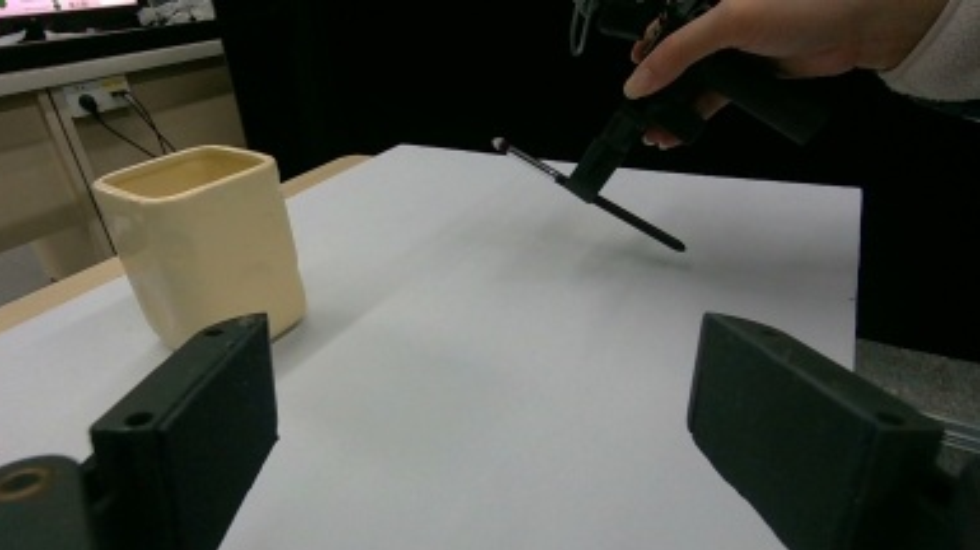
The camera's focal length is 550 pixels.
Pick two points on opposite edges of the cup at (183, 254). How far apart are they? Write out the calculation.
Actual size ≈ 9.8 cm
Endpoints: (125, 268), (291, 229)
Size in the image = √((291 - 125)² + (268 - 229)²) = 171 px
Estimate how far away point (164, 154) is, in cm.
165.2
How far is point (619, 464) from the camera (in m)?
0.252
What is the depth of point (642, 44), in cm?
36.4
